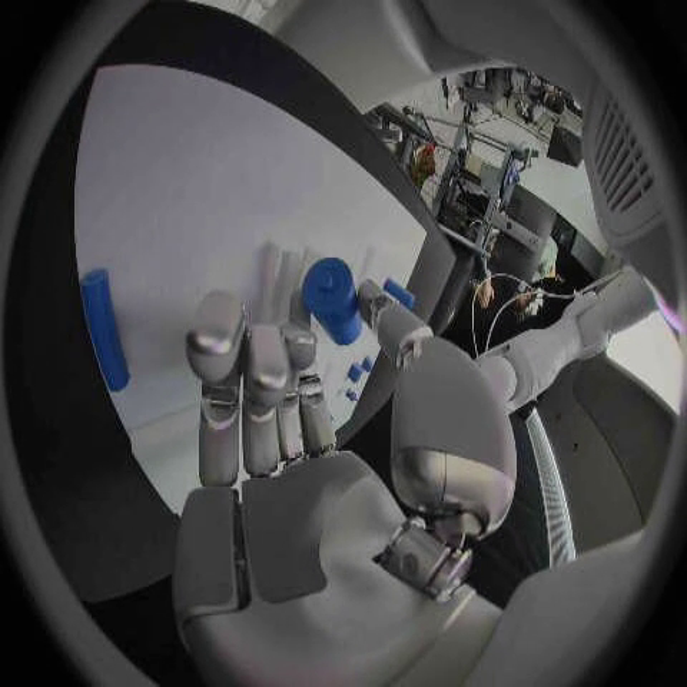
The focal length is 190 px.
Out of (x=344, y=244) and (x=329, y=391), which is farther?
(x=329, y=391)

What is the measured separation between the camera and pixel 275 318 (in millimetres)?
147

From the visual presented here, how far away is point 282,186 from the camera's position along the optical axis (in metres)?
0.101

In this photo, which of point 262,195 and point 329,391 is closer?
point 262,195

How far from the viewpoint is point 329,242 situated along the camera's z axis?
0.151m

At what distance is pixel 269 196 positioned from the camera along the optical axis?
0.099 meters

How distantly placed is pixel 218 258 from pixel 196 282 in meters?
0.017

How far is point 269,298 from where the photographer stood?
135mm

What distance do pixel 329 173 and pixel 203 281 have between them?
0.103m

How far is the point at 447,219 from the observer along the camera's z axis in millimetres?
1057

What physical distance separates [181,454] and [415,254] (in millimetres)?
378

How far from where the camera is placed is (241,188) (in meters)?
0.085

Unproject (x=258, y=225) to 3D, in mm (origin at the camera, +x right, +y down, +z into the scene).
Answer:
(-49, -57, 103)

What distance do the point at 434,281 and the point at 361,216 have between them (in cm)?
39.4

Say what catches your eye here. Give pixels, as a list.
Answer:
- blue bar [103, 348]

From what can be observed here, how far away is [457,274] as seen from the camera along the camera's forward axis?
45.82 inches

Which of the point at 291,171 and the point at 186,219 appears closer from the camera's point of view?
the point at 186,219

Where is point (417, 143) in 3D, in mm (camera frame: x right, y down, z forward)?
(585, -1187, 1064)
